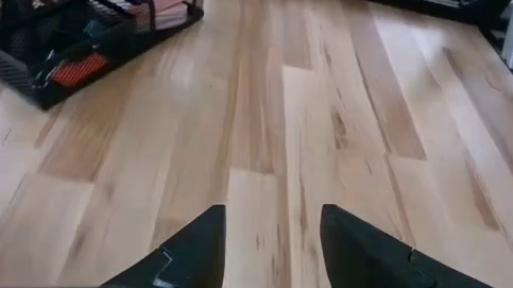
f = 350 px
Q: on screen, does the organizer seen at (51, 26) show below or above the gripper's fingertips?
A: Above
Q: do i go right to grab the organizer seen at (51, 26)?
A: No
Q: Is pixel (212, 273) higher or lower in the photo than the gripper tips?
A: Lower
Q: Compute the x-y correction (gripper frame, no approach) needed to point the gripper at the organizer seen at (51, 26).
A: Left: 17.5 cm / up: 6.6 cm
